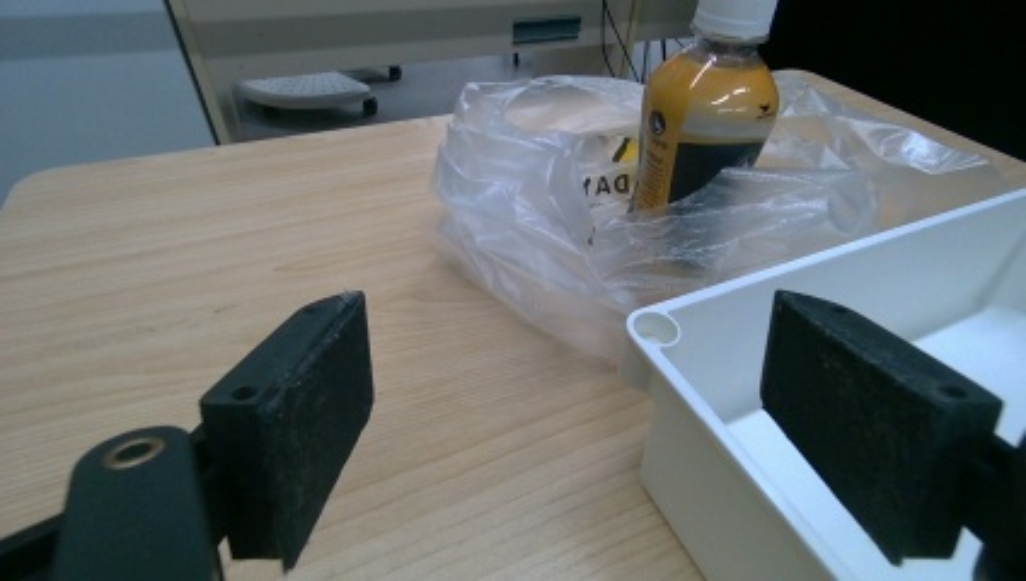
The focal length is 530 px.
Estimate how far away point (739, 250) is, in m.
0.205
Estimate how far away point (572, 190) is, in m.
0.282
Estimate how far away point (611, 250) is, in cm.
21.3
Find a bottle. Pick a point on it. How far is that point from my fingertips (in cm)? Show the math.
Where the fingertips would meet: pixel (558, 325), depth ≈ 11.4 cm
Bottle: pixel (707, 119), depth ≈ 21.8 cm
Ahead = object depth - fingertip depth = 21.8 - 11.4 = 10.4 cm
Right of the fingertips ≈ 7.1 cm
Down from the fingertips ≈ -7.9 cm
Total distance = √(ahead² + right² + down²) = √(10.4² + 7.1² + (-7.9)²) = 14.9 cm
